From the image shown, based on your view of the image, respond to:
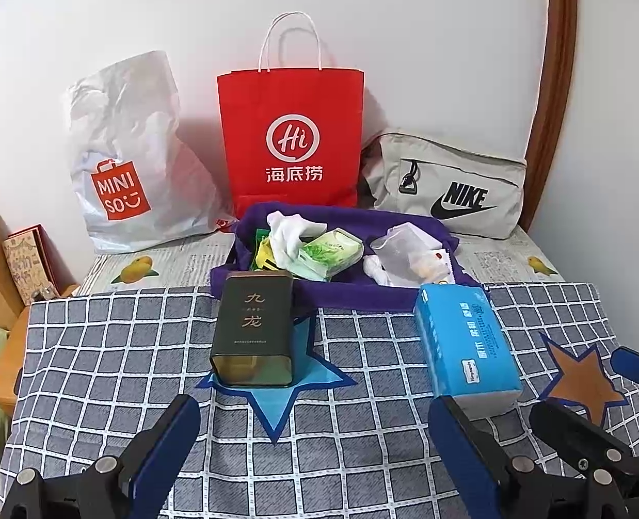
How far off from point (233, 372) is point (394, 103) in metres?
0.593

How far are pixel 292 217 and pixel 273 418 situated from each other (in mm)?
275

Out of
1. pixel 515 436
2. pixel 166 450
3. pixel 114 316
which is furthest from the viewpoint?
pixel 114 316

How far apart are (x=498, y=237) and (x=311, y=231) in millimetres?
406

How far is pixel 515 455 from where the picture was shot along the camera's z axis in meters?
0.238

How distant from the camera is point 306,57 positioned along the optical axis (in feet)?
1.718

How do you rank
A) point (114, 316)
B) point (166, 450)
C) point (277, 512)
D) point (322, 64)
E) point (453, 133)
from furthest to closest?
point (453, 133), point (322, 64), point (114, 316), point (277, 512), point (166, 450)

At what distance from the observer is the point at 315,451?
0.834 feet

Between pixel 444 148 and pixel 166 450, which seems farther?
pixel 444 148

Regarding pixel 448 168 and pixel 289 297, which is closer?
pixel 289 297

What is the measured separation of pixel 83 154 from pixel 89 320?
9.87 inches

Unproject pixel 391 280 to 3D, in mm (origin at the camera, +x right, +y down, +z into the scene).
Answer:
(100, 28, 432)

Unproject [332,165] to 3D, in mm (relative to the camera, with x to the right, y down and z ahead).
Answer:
(22, -163, 533)

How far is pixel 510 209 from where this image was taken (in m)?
0.563

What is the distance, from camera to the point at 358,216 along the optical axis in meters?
0.557

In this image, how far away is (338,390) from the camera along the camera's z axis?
315 mm

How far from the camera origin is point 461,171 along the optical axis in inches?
21.24

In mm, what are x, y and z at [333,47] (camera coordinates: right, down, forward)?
(29, -418, 518)

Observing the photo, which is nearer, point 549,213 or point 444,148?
point 444,148

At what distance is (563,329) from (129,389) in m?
0.623

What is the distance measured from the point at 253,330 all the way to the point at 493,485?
266 millimetres

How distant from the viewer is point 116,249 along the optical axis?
494 millimetres

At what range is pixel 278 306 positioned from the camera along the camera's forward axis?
1.065ft
